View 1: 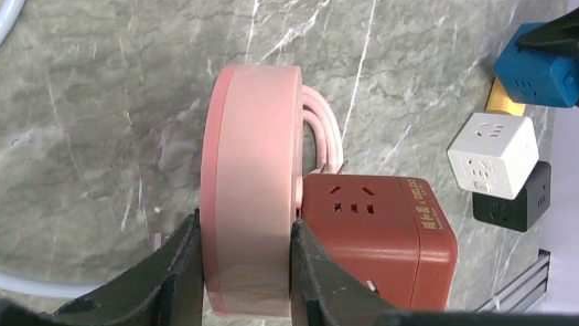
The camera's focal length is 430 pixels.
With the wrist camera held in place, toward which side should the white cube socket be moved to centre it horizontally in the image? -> Left.
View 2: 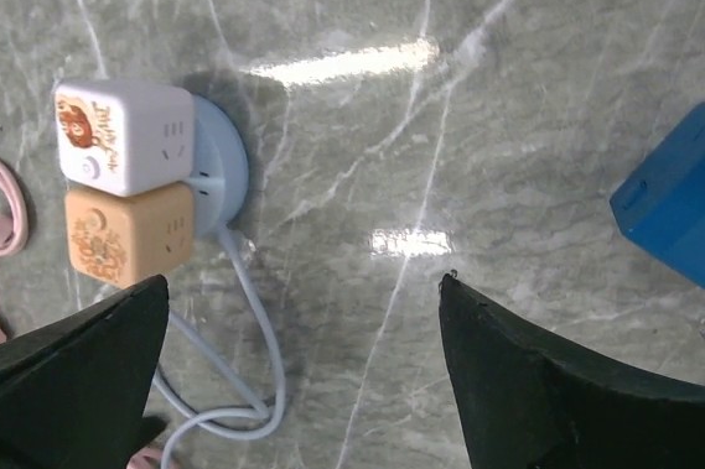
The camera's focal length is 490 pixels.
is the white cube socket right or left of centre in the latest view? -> Left.
